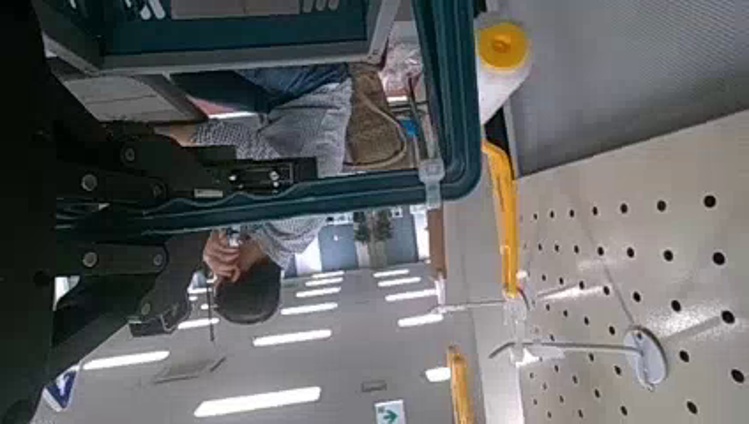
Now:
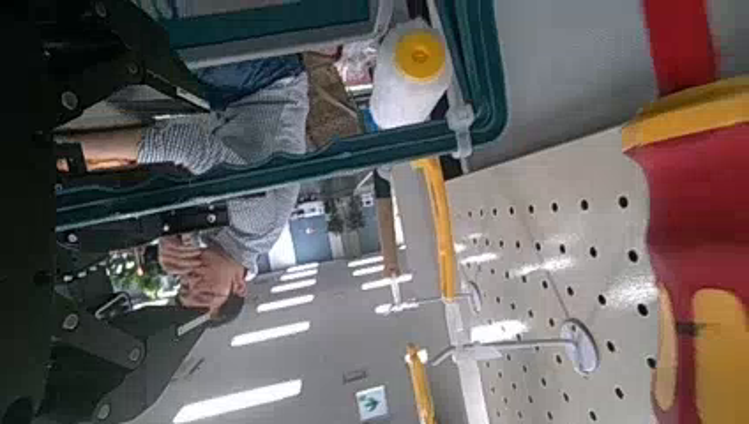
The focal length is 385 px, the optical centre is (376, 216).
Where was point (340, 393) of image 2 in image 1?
[359, 402]
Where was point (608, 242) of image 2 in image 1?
[688, 245]
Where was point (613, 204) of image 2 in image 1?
[697, 203]
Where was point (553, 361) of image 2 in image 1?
[611, 372]
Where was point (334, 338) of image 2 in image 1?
[355, 347]
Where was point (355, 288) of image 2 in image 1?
[379, 299]
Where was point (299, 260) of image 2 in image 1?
[325, 267]
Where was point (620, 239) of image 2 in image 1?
[704, 241]
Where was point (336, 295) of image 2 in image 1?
[360, 304]
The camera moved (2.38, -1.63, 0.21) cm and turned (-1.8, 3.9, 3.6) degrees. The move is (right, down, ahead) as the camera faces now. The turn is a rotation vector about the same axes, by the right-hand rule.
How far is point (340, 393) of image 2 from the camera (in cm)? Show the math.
Same point in image 1: (359, 402)
Lens distortion: small
Without the rotation = (359, 402) rotated by (1.8, -3.9, -3.6) degrees = (344, 390)
Parallax in x = 344 − 340 = 4 px, too small to triangulate
Depth ≈ 306.6 cm
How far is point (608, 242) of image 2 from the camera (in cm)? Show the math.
Same point in image 1: (688, 245)
Lens distortion: small
Without the rotation = (688, 245) rotated by (1.8, -3.9, -3.6) degrees = (647, 214)
Parallax in x = 647 − 608 = 39 px
Pixels from centre = 647 − 376 = 271 px
Depth = (focal length × move right − pixels from centre × move ahead) ÷ parallax = (385 × 2.38 − 271 × 0.21) ÷ 39 = (916.3 − 56.91) ÷ 39 = 859.39 ÷ 39 = 22.0 cm
